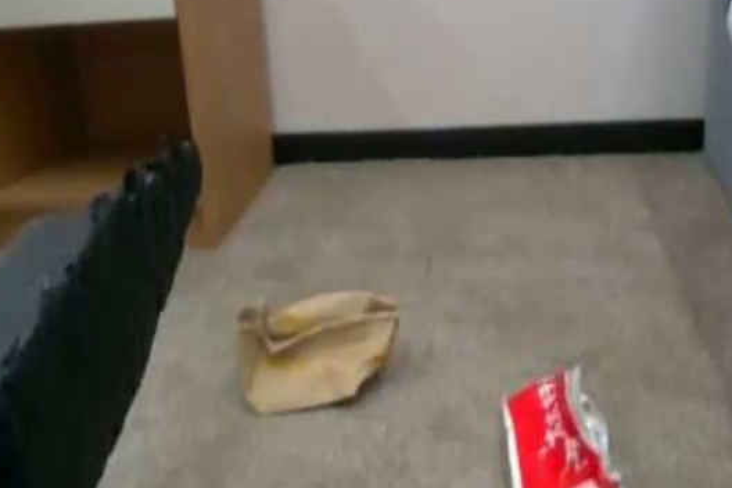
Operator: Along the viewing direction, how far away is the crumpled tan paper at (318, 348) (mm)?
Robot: 747 mm
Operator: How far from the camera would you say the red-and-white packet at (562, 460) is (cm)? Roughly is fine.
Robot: 60 cm
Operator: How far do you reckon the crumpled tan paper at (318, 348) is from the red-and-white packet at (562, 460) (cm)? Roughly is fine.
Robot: 29 cm
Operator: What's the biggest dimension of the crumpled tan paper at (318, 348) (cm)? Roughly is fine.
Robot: 17 cm
